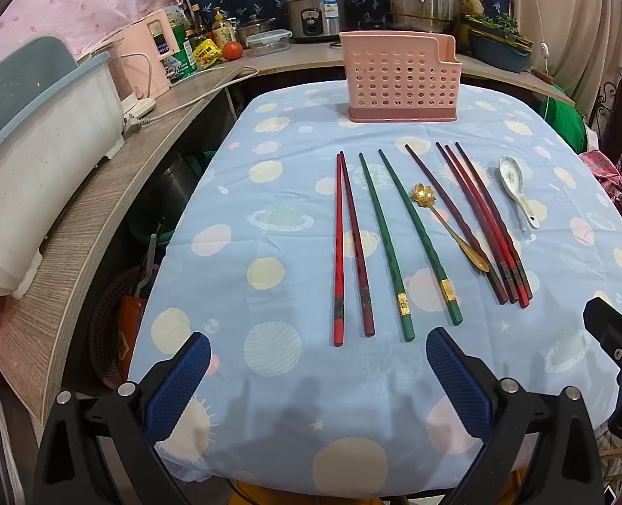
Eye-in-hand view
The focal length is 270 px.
From where this photo was taken, how far away is the point at <313, 250>? Tell me briefly.
About 247 millimetres.
Depth-wise, which is further back, the point at <355, 252> or the point at <244, 230>? Answer in a sentence.
The farther one is the point at <244, 230>.
please estimate depth for the point at <228, 72>
Answer in a sentence.
I'd estimate 505 millimetres.
Quick one: depth of the point at <396, 168>? Tell me briefly.
Roughly 299 millimetres from the viewpoint.
